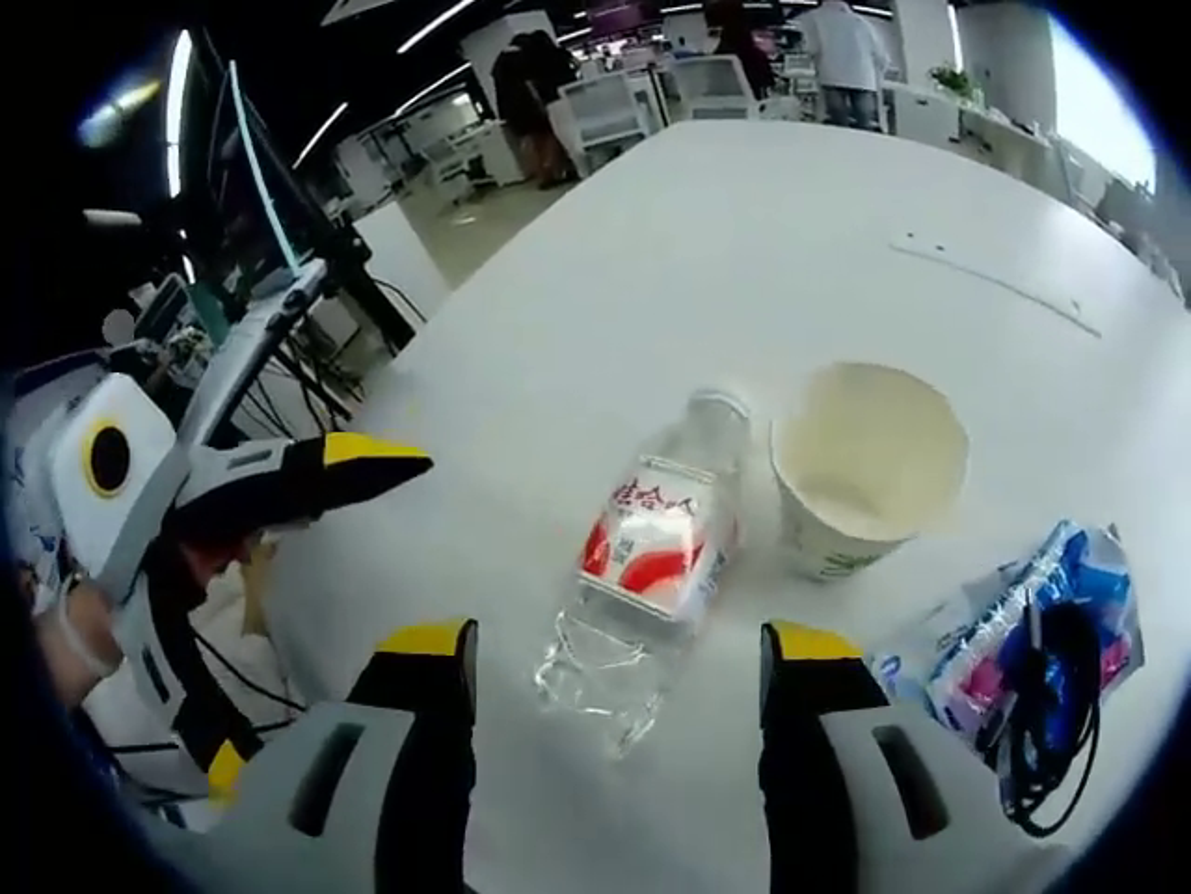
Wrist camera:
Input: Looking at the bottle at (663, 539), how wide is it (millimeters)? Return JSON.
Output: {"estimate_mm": 51}
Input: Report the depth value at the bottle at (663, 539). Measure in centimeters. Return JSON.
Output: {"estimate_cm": 13.5}
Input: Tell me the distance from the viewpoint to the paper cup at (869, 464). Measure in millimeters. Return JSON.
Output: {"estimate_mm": 145}
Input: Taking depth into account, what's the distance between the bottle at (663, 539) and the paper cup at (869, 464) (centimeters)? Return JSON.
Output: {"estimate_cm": 9.7}
